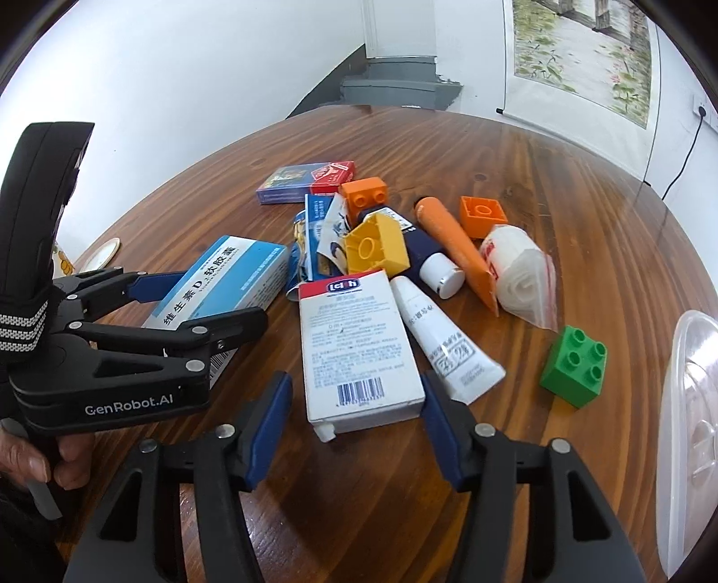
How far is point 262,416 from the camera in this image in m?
0.082

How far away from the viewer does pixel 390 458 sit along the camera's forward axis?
10.4cm

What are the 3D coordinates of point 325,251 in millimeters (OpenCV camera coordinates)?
(-16, -32, 158)

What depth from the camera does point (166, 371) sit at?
0.074 meters

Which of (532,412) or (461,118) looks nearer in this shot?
(532,412)

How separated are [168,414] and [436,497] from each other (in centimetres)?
10.6

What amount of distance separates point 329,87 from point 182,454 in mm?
2130

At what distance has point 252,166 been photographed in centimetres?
34.5

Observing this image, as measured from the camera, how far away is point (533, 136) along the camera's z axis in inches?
16.46

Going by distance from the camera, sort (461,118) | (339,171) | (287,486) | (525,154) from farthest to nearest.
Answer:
(461,118)
(525,154)
(339,171)
(287,486)

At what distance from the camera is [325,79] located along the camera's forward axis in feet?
4.671

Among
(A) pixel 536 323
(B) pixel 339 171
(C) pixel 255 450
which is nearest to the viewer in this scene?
(C) pixel 255 450

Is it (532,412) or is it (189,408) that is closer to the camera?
(189,408)

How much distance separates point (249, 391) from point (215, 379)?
22 millimetres

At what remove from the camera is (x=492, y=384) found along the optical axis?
0.108 metres

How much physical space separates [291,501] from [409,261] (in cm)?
13.7

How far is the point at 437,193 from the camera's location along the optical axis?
0.237 meters

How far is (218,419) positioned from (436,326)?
11.6 cm

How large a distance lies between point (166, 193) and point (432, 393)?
47.4 cm

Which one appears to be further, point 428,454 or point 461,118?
point 461,118

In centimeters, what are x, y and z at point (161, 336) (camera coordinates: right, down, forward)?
(-7.5, 1.2, 8.9)

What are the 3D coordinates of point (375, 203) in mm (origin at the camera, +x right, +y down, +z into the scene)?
(17, -79, 203)

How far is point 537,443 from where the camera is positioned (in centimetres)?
9.6
